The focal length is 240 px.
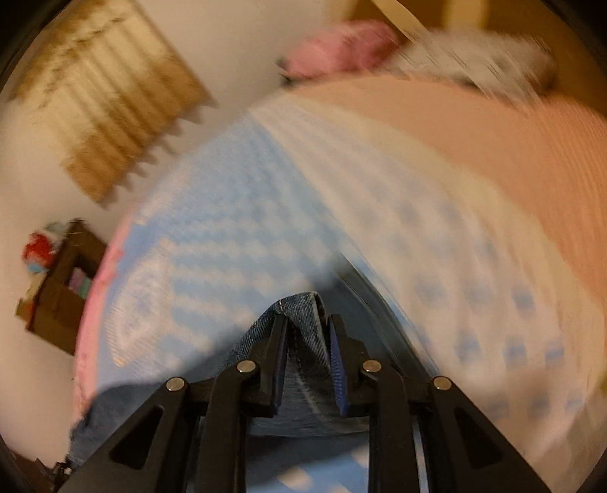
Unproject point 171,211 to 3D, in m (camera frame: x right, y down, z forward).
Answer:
(-0.461, -0.126, 0.721)

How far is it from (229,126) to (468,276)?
132.8cm

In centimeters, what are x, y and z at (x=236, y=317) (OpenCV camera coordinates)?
(-9.8, 10.3, 32.2)

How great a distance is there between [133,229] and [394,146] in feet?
3.444

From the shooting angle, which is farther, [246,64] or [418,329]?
[246,64]

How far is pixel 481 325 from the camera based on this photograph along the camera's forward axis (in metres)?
0.171

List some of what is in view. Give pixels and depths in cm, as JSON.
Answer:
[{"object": "pants", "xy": [303, 314], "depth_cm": 11.6}]

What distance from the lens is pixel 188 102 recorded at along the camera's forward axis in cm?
152.4

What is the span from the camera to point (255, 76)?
1.624 m

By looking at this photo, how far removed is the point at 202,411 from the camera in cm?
5.8

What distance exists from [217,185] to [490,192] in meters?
0.659

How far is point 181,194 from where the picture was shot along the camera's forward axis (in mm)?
769

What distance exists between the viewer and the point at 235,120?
1.170 m

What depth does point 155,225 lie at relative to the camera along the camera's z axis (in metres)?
0.724

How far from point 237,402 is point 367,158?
43.3 cm

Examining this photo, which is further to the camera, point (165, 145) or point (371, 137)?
point (165, 145)

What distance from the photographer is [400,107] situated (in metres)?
0.475

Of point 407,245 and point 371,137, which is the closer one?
point 407,245
